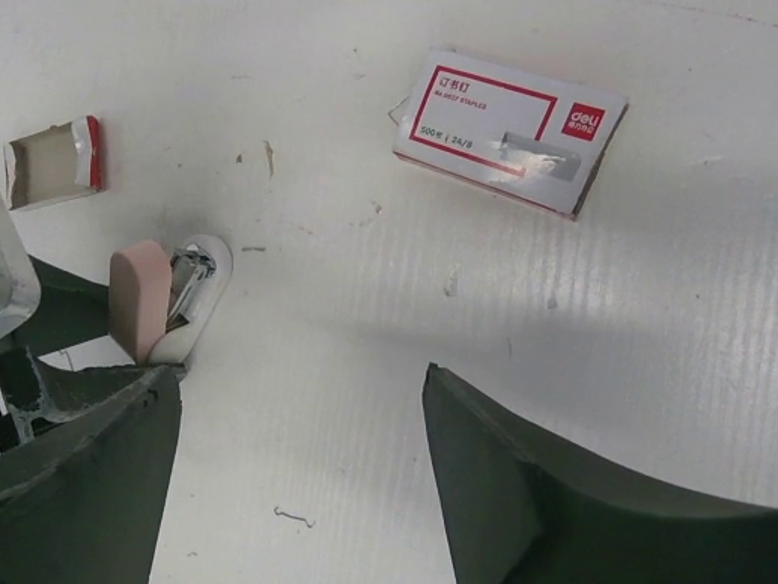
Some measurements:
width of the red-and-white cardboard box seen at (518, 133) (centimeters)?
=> The red-and-white cardboard box seen at (518, 133) is roughly 3.8 cm across.
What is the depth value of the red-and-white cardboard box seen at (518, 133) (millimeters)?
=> Along the camera's viewing axis, the red-and-white cardboard box seen at (518, 133) is 192 mm out.
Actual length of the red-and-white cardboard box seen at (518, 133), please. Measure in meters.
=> The span of the red-and-white cardboard box seen at (518, 133) along its longest direction is 0.067 m.
